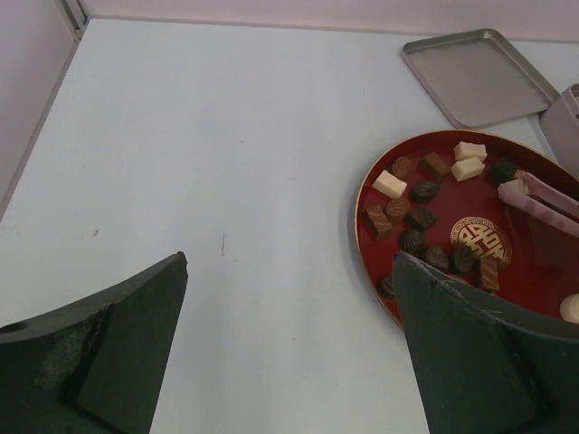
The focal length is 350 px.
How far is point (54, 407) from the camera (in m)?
0.07
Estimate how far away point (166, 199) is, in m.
0.41
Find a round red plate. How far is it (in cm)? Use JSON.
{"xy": [534, 258], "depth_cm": 39.5}
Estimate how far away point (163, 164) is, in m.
0.43
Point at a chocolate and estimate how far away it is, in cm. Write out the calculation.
Pixel: (418, 218)
Opposite edges: (411, 209), (428, 226)
Size in the image = sqrt((428 - 411)^2 + (226 - 209)^2) = 24 px
Physical size ≈ 2.6 cm
Depth = focal length * physical size / size in the image = 350 * 2.6 / 24 = 37.9 cm
